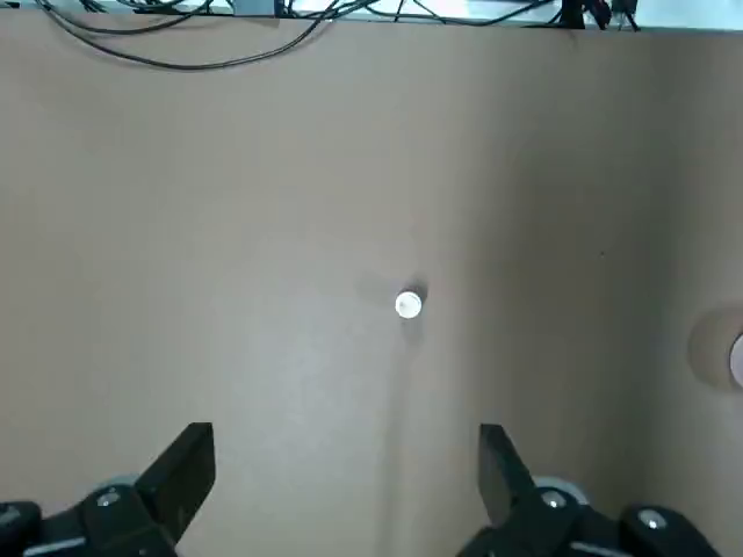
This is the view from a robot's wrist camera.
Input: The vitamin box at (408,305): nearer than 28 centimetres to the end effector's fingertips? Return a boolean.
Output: false
